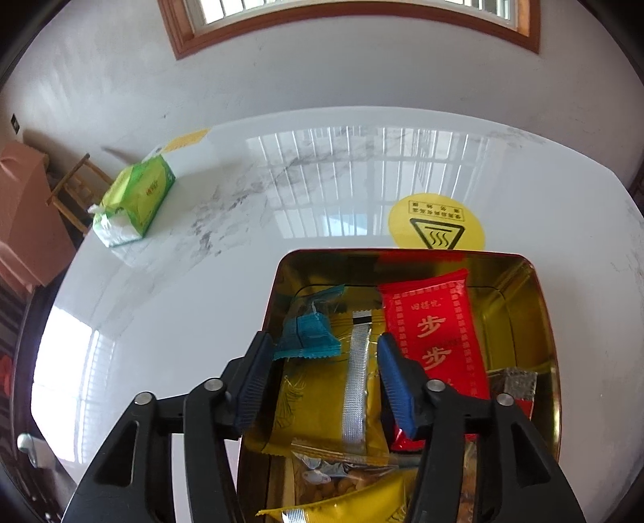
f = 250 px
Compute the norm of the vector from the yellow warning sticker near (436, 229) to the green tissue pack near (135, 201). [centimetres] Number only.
36.7
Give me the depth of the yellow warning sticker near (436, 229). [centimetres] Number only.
21.4
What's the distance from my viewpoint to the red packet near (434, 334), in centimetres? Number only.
12.8
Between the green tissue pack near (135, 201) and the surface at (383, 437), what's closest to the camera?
surface at (383, 437)
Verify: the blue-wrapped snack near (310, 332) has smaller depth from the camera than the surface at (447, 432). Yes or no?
no
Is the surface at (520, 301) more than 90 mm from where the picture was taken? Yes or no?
yes
